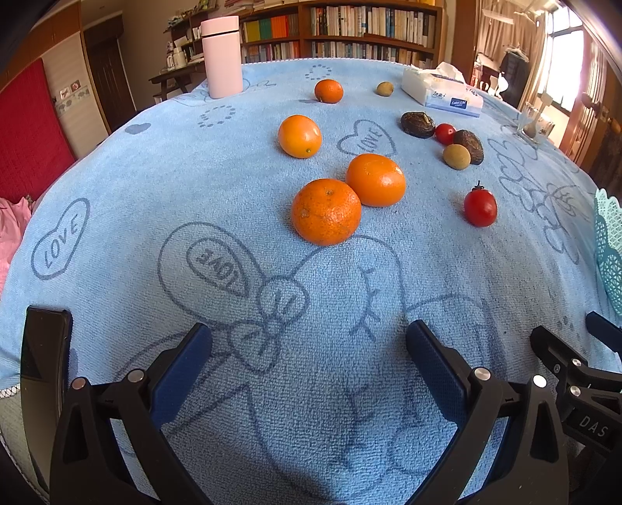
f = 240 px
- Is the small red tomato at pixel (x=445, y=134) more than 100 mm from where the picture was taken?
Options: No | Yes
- Yes
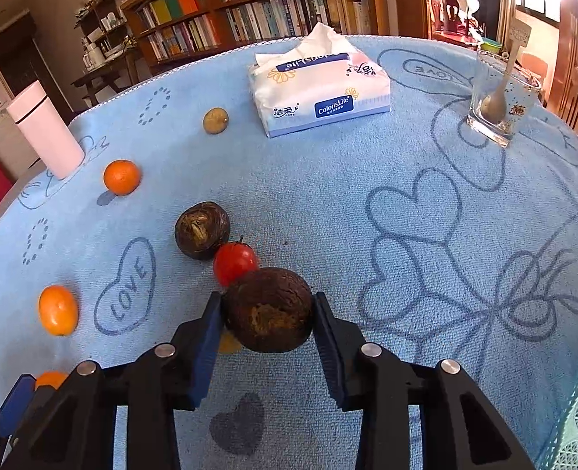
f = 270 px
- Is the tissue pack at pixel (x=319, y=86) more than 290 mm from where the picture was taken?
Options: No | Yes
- No
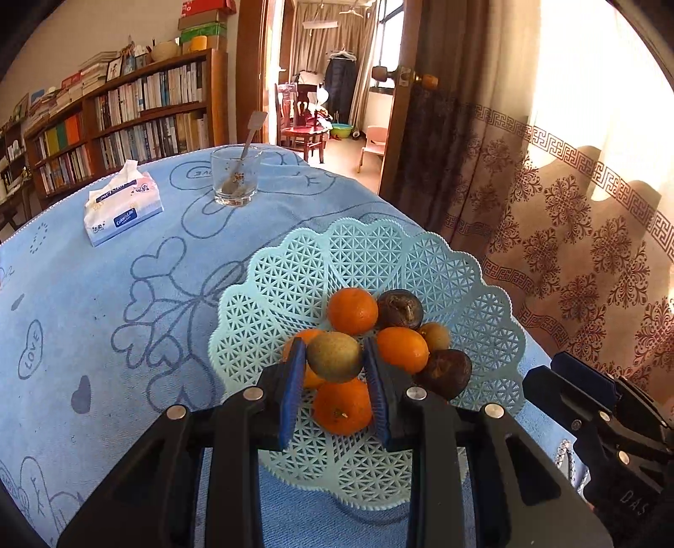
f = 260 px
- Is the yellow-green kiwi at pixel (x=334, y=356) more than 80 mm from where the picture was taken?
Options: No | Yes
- Yes
